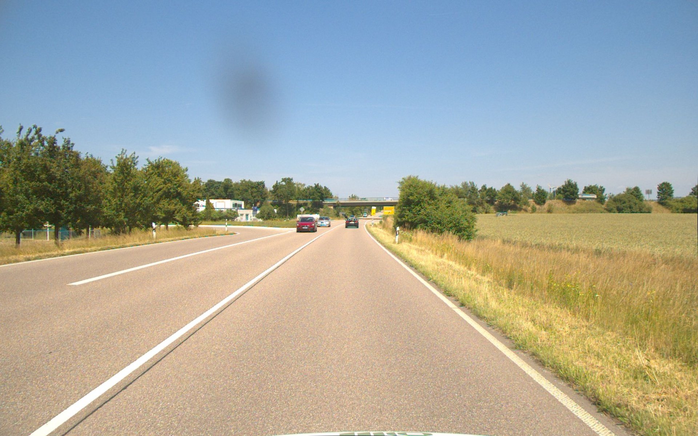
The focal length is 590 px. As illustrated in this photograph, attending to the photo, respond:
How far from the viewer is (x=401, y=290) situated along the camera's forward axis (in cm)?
1230

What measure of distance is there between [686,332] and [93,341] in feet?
25.2

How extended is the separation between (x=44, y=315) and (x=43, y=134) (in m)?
25.9

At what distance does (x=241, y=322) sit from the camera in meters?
8.37

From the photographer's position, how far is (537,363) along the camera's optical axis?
6.24m

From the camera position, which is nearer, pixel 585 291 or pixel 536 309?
pixel 536 309

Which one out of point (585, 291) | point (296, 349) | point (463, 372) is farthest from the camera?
point (585, 291)

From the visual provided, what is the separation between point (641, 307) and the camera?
8.80 meters

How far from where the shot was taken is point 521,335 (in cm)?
736

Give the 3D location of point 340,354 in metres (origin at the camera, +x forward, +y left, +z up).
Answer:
(6.52, 0.16, -1.48)

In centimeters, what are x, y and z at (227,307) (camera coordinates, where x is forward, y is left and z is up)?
(983, 213, -149)

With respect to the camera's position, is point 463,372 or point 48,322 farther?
point 48,322

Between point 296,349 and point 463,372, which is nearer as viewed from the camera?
point 463,372

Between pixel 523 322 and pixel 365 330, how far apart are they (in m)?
2.17

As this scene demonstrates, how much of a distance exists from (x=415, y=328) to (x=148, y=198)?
121ft

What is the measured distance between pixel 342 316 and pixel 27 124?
2760cm

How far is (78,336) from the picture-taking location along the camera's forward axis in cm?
718

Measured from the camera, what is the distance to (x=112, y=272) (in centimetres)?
1517

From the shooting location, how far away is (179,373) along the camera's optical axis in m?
5.65

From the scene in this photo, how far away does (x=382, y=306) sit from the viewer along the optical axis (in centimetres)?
1000

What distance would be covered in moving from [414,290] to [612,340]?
196 inches

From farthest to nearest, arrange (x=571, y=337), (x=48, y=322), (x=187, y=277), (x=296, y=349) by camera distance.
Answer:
(x=187, y=277), (x=48, y=322), (x=571, y=337), (x=296, y=349)

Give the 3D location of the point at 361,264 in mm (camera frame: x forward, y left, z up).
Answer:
(18655, -231, -1513)
